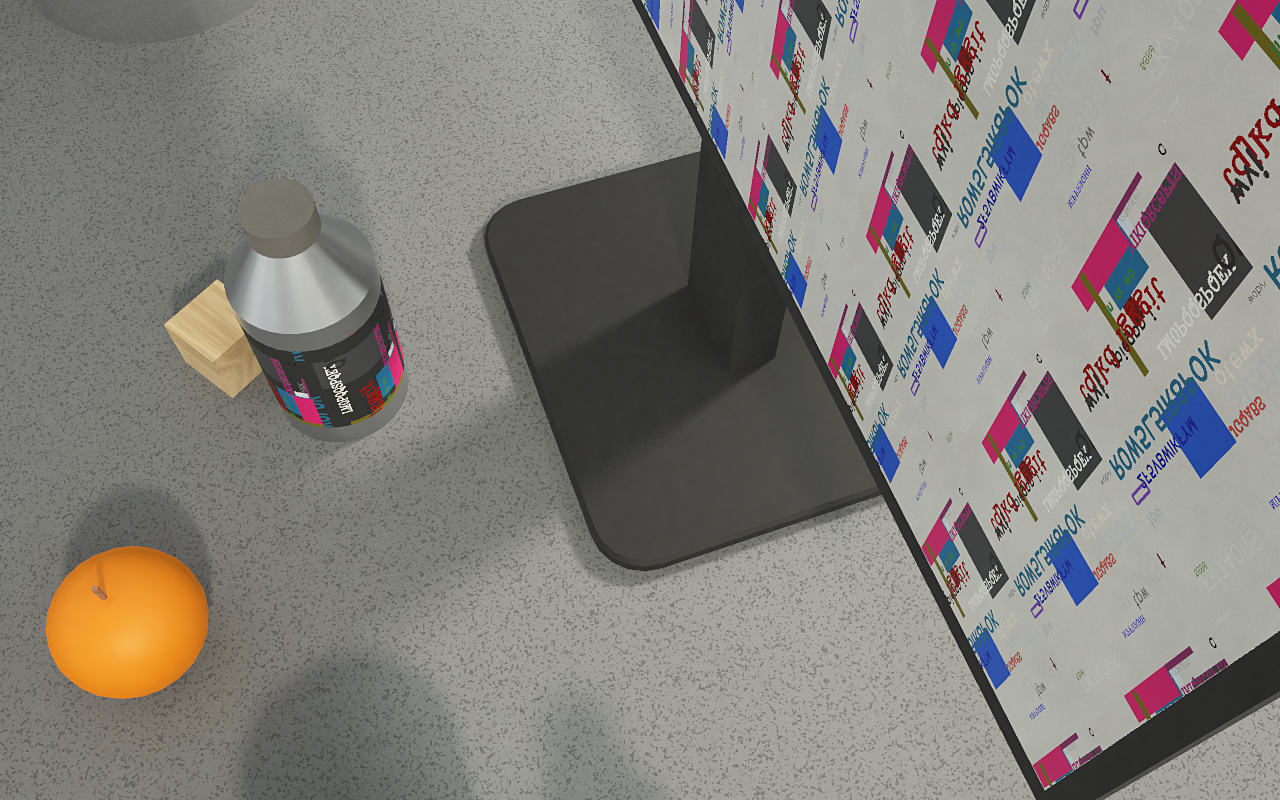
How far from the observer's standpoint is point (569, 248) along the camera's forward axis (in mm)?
628

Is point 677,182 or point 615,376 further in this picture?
point 677,182

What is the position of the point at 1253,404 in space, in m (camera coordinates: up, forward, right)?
(-0.001, 0.218, 0.111)

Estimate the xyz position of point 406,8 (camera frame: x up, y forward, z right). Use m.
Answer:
(0.235, 0.725, -0.140)

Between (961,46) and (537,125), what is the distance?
1.416 ft

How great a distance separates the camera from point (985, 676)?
1.224 feet

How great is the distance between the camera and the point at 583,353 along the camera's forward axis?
596mm

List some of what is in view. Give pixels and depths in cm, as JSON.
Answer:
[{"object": "bottle", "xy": [315, 314], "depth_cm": 49.5}]

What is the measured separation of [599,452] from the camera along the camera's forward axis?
0.570 m

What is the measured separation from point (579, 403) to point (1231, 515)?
378 mm

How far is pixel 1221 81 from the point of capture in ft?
0.663

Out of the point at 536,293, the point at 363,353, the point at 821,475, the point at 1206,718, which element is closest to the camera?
the point at 1206,718

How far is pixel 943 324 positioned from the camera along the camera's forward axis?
1.077ft

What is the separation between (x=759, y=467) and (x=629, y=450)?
6.2 centimetres

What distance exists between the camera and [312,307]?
49.4 cm

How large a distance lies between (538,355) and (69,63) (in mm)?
344

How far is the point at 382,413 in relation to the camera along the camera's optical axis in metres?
0.576

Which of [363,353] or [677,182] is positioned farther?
[677,182]
